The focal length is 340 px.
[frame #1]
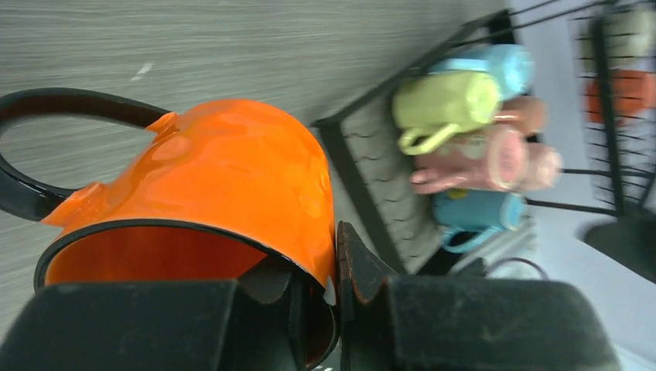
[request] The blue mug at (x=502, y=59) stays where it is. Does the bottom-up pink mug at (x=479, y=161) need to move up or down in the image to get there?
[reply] Up
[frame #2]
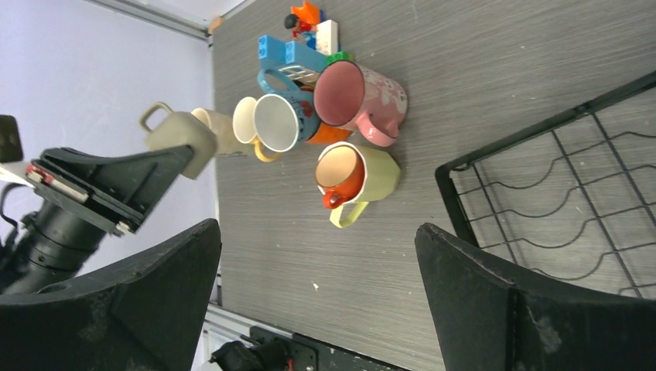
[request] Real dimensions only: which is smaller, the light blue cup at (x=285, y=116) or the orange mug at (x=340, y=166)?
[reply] The orange mug
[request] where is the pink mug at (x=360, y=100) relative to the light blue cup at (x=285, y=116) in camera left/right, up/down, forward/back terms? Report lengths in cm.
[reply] 10.0 cm right; 0.7 cm up; 6.1 cm back
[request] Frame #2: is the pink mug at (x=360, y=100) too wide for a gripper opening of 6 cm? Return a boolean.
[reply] True
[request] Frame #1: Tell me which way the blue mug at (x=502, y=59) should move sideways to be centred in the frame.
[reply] Left
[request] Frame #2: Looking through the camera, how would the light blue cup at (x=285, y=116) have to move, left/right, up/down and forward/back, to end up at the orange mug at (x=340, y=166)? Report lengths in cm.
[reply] 7.6 cm right; 7.3 cm down; 4.4 cm back
